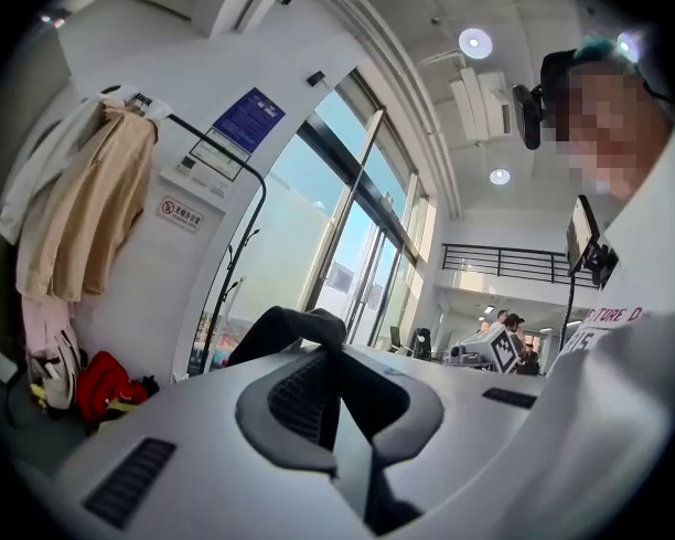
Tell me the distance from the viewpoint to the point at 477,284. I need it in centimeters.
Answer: Maybe 363.2 centimeters.
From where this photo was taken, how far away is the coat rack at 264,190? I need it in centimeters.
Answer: Looks like 77.0 centimeters.
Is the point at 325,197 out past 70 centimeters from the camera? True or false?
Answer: true
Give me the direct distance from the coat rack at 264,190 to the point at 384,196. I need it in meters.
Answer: Roughly 2.021 meters.
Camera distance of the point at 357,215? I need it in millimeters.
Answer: That's 2139 millimeters.
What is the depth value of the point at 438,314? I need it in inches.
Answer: About 190.2 inches from the camera.
